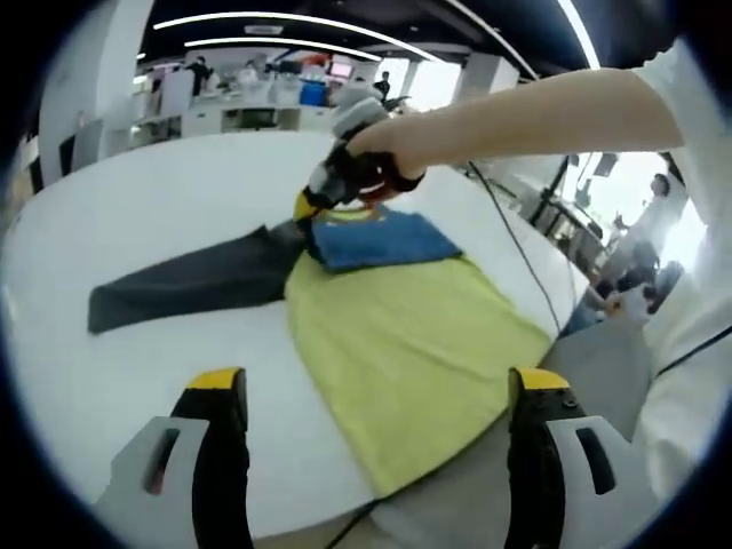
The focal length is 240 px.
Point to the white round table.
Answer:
(149, 207)

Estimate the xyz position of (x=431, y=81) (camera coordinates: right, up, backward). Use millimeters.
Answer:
(1599, 5326, -5291)

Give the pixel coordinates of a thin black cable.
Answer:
(515, 233)

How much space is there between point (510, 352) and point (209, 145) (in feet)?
3.371

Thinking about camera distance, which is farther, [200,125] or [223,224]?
[200,125]

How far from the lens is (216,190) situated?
1.396 feet

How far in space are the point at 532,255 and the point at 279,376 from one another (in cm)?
67.1

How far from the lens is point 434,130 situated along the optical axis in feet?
0.601

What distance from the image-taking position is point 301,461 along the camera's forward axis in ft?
0.497

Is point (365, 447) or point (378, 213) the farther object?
point (378, 213)

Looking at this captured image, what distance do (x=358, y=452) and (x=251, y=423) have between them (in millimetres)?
100

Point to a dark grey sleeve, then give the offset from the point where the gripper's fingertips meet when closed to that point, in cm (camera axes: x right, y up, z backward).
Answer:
(195, 284), offset (-22.8, 3.0, -12.2)

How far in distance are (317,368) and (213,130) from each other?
2.395m

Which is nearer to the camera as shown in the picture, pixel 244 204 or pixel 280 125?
pixel 244 204

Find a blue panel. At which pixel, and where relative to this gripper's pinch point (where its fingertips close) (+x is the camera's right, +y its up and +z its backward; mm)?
[378,239], offset (6, 100, -294)

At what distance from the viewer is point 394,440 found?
18.5 cm

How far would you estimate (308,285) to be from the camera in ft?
0.984

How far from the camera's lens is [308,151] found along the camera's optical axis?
72.9cm

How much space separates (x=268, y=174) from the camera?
20.91 inches

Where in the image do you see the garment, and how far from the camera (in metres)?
[400, 332], 0.287 metres

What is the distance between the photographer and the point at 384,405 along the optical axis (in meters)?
0.212

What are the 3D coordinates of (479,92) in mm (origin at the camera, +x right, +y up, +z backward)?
(1839, 3114, -3158)
